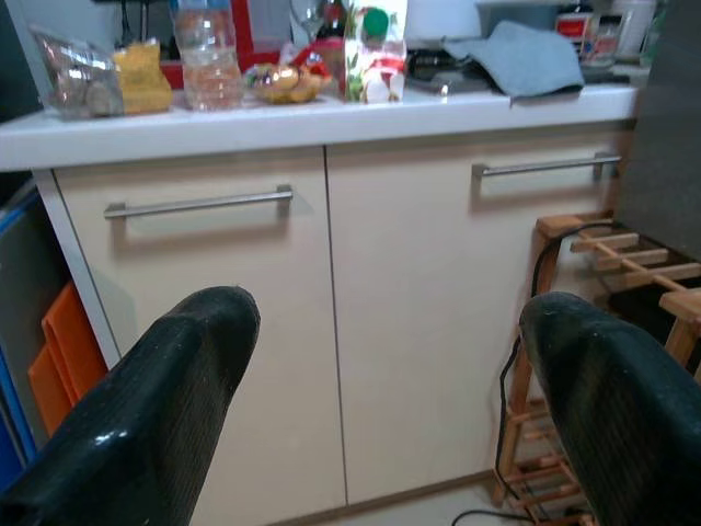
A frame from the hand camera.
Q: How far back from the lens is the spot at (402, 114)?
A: 49.3 cm
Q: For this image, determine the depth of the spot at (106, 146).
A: 44.0 cm
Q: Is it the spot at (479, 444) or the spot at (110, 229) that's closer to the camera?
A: the spot at (110, 229)
